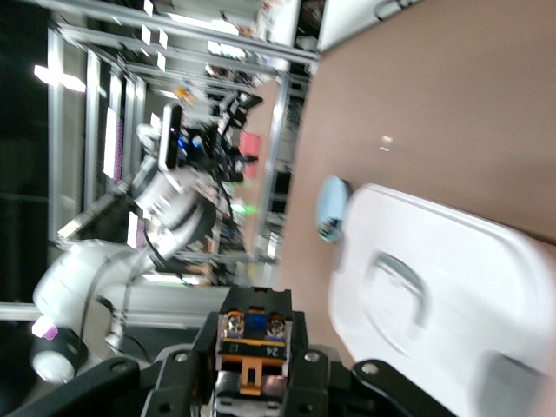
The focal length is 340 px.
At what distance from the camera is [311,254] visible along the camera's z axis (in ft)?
3.63

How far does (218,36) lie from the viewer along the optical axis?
1262 mm

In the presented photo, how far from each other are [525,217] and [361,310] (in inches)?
9.06

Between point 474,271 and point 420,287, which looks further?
point 420,287

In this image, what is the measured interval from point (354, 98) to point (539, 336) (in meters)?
0.79

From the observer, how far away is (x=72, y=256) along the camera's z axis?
2.091 feet

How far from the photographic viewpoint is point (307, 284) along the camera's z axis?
1.10 metres

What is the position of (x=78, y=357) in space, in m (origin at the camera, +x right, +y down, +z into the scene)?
(-0.353, 0.259, 0.583)

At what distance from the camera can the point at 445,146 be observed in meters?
0.55

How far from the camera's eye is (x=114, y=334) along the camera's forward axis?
655 mm

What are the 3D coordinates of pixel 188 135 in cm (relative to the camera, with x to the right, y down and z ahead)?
(-14.2, -11.5, 52.3)

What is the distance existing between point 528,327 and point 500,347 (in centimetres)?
2.8

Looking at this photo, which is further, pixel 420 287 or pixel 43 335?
pixel 43 335

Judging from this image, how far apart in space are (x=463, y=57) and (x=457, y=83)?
41mm

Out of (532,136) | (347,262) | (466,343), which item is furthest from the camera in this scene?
(347,262)

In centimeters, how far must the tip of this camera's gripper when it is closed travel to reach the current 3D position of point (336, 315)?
38.5

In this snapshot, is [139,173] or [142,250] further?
[142,250]

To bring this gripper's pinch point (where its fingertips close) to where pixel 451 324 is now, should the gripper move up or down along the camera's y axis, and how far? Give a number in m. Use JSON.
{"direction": "down", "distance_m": 0.042}

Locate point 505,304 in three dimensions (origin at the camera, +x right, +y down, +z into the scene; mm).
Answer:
(167, 70, 248)

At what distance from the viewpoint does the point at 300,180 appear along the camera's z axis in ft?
4.34

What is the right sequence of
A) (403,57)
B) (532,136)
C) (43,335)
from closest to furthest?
(532,136), (43,335), (403,57)

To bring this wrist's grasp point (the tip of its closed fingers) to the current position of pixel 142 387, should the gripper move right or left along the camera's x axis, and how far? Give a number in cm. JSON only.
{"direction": "left", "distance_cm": 3.4}

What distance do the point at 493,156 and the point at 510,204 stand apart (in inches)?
2.92

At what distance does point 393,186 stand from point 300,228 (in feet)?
1.97

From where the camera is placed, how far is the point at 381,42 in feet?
2.64

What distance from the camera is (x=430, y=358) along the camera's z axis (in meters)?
0.32

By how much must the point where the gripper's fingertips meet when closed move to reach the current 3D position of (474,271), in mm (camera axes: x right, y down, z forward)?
(173, -8, 115)
